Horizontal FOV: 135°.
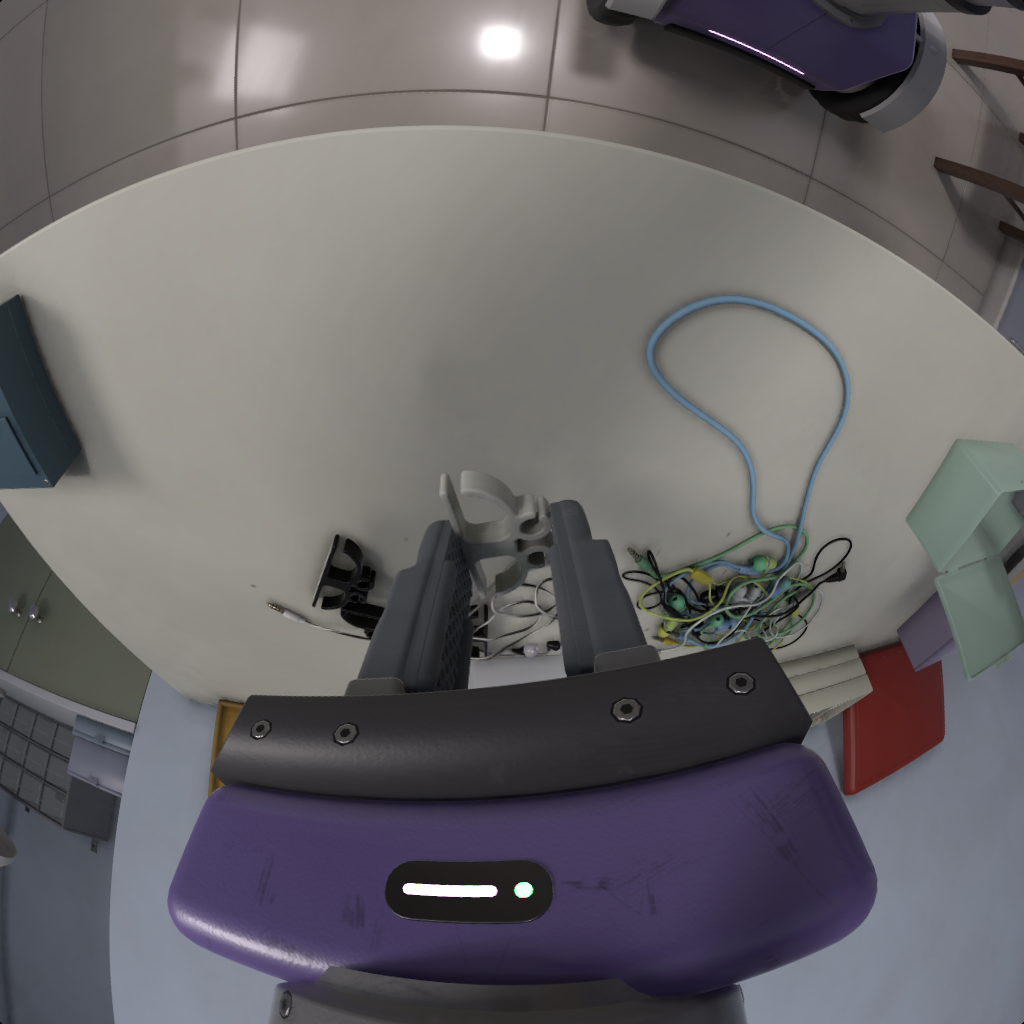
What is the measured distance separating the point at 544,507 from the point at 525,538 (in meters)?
0.013

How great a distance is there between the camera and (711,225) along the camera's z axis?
0.405 feet

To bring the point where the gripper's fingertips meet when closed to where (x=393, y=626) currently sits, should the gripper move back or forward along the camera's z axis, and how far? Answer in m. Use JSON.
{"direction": "back", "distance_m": 0.055}

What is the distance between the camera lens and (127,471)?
180 mm

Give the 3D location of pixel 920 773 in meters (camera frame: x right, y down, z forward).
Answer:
(0.706, 0.452, 0.413)

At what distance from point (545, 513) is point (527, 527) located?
0.034 ft

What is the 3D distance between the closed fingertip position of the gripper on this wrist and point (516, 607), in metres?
0.149

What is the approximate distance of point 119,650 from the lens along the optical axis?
473 millimetres

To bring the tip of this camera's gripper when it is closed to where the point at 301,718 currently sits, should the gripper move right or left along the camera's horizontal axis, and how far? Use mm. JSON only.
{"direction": "left", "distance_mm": 35}

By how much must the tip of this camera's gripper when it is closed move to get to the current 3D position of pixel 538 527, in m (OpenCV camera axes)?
(0.010, -0.006, -0.007)

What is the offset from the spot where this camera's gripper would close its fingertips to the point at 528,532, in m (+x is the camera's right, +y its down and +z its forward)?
(0.006, -0.005, -0.008)

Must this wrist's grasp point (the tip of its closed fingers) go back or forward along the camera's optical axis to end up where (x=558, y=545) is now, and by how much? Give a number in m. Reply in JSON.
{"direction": "back", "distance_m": 0.033}

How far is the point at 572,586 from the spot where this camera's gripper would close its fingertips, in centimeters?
5.4

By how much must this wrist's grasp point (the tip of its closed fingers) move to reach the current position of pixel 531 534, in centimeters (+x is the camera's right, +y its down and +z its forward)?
(0.7, -0.4, -0.8)

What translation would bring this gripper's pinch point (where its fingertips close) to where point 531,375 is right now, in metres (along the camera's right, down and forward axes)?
(0.009, -0.066, 0.016)

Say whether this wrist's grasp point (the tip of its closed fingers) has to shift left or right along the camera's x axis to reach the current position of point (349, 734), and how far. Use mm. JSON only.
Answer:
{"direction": "left", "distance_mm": 24}

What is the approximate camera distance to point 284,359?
15.2cm

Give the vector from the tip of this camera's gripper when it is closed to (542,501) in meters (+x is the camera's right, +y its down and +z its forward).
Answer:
(0.011, -0.015, -0.010)

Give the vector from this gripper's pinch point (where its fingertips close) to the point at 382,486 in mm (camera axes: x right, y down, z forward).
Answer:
(-62, -24, 53)
